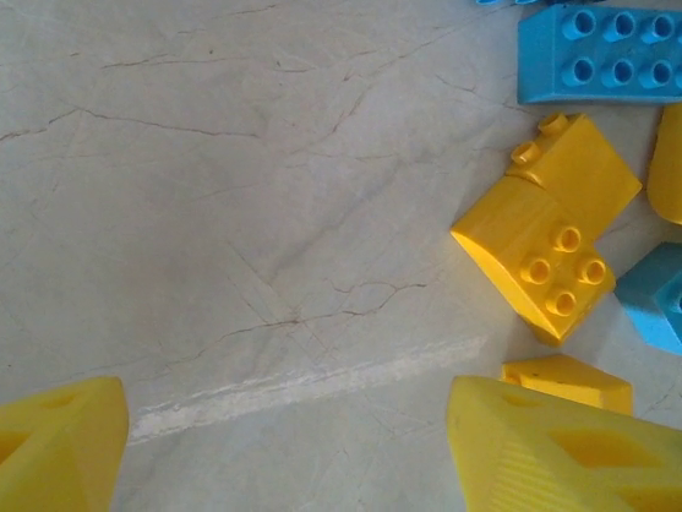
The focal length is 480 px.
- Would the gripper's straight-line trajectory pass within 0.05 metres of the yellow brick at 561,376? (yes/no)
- no
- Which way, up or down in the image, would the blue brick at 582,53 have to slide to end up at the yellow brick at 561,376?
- down
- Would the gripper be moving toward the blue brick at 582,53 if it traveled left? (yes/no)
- no
